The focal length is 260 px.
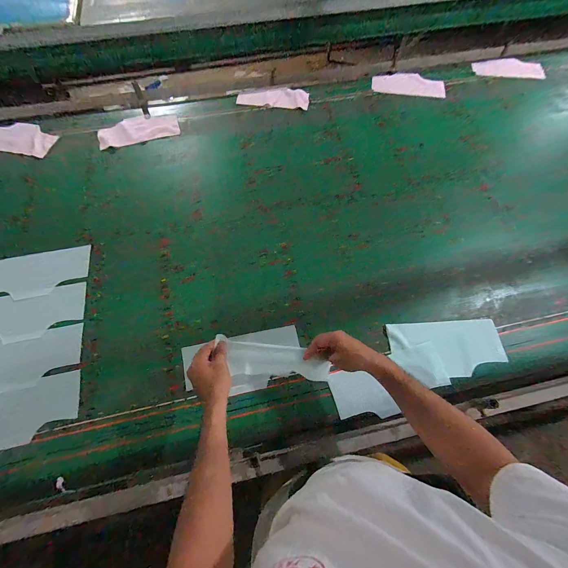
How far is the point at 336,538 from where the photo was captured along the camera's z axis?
0.285m

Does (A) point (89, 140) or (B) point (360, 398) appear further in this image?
(A) point (89, 140)

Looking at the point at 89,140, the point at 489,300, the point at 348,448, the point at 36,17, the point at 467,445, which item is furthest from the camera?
the point at 36,17

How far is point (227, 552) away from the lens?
14.98 inches

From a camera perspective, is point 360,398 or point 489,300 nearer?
point 360,398

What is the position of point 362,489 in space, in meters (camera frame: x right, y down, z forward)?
(0.108, 0.282, 0.364)

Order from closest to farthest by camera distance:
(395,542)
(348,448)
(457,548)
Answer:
(457,548), (395,542), (348,448)

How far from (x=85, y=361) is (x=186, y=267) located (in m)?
0.335

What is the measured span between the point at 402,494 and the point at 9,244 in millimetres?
1097

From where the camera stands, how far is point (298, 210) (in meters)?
0.816

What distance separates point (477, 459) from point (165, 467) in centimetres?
59.1

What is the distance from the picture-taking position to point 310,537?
0.304m

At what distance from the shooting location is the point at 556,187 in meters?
1.150

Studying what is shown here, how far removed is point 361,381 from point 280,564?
42.0cm

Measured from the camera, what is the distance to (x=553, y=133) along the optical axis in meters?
1.054

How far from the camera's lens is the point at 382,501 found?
0.324 meters

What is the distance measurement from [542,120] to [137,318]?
5.398 ft

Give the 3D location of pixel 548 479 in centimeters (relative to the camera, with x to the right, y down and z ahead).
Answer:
(31.2, 23.1, 31.2)

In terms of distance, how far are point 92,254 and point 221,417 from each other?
24.47 inches

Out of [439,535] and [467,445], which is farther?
[467,445]

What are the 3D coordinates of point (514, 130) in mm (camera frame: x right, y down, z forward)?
(1022, -681, 1174)

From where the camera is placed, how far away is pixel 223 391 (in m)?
0.505

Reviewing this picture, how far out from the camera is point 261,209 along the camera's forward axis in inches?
32.26
